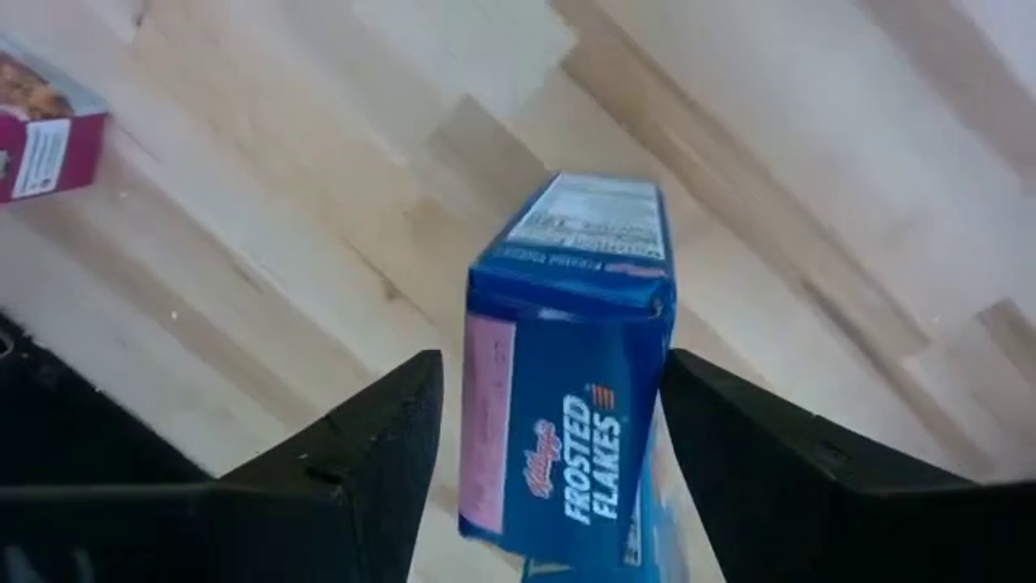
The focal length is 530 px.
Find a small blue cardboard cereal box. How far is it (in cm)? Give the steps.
Position in the image: (570, 276)
Edge pixels: (464, 361), (659, 377)
Size in the image = √((659 - 464)² + (377 - 361)²) = 196 px
True size ≈ 3.7 cm
Distance = focal length · true size / size in the image = 530 · 3.7 / 196 = 10.0 cm
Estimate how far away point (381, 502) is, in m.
0.069
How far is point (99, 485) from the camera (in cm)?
32.7
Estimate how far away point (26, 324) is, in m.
0.296
